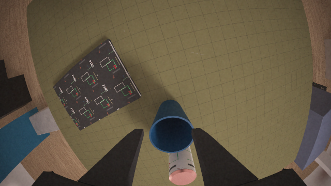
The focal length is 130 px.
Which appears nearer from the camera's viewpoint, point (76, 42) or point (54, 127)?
point (76, 42)

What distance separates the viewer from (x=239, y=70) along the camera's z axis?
0.29m

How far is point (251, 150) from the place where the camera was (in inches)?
14.37

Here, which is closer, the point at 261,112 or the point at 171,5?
the point at 171,5

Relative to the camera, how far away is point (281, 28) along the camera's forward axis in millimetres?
249

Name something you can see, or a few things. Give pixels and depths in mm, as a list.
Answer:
- cup [171, 128]: 288 mm
- can [181, 167]: 215 mm
- book [96, 86]: 285 mm

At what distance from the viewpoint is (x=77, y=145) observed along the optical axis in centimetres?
35.8

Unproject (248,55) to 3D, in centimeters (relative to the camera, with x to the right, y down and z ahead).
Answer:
(20.6, -9.4, 27.7)

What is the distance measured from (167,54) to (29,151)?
72.58 inches

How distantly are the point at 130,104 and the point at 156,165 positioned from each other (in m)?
0.21

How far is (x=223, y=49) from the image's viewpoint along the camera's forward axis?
275mm

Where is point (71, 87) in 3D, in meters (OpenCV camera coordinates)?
(-0.246, -0.013, 0.286)

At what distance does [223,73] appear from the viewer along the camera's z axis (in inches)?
11.45

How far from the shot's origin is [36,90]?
109.7 centimetres

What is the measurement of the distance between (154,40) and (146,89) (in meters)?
0.11

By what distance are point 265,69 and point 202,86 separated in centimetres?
19.2

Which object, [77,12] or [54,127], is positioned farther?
[54,127]

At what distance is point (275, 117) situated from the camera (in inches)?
12.96
